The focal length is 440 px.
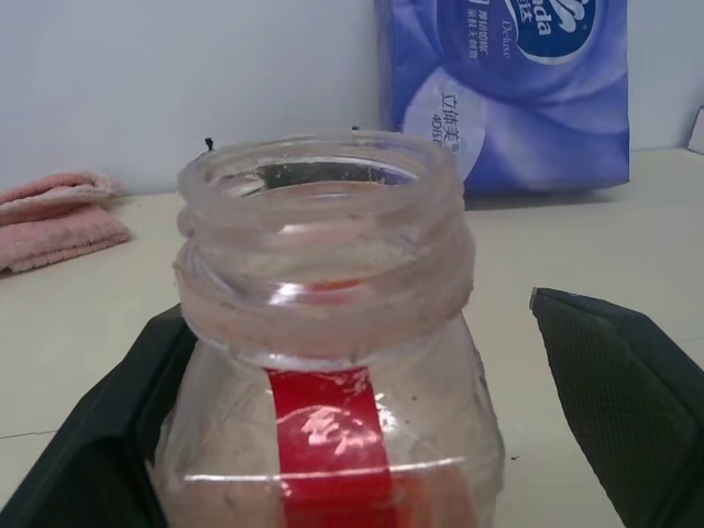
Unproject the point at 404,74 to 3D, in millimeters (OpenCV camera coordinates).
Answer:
(48, -178, 402)

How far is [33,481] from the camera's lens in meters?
0.054

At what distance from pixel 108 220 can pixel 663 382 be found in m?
0.463

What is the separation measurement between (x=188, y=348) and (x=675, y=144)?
2.421 feet

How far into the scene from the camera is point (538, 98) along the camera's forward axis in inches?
16.17

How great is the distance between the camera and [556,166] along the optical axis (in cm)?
41.8

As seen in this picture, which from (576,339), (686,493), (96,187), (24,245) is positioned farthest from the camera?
(96,187)

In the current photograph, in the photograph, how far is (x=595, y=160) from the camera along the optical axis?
0.419 meters

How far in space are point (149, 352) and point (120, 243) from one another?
39.8 centimetres

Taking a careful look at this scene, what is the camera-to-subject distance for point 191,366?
0.070m

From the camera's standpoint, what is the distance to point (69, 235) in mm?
389

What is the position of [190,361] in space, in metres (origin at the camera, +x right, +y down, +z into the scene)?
(-0.026, 0.016, 0.071)

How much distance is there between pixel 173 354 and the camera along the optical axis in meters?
0.068

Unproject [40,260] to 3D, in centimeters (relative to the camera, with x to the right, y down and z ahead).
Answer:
(-27.1, -0.5, 37.4)

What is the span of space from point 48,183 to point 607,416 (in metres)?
0.560

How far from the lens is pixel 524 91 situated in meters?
0.410

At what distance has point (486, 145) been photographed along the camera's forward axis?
41.2cm

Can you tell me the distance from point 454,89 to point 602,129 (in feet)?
0.488

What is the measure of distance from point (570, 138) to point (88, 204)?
1.639ft

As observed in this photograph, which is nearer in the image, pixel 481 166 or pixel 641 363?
pixel 641 363

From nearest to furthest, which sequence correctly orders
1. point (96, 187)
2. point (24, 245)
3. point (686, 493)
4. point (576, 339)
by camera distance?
1. point (686, 493)
2. point (576, 339)
3. point (24, 245)
4. point (96, 187)

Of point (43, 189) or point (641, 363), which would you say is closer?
point (641, 363)

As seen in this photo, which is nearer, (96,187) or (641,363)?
(641,363)
